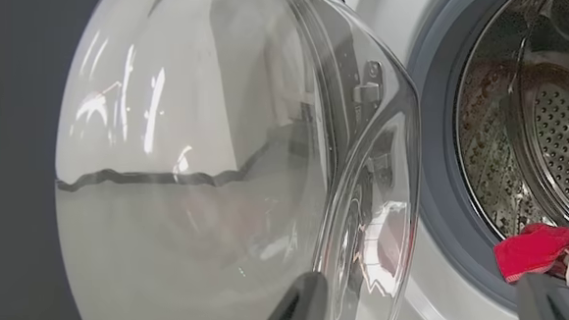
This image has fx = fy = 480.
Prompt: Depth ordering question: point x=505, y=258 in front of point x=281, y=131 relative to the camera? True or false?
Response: False

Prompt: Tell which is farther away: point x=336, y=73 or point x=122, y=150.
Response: Point x=336, y=73

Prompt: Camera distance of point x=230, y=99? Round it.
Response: 11in

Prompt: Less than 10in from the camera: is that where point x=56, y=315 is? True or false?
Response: True

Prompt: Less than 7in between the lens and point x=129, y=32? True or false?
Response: False

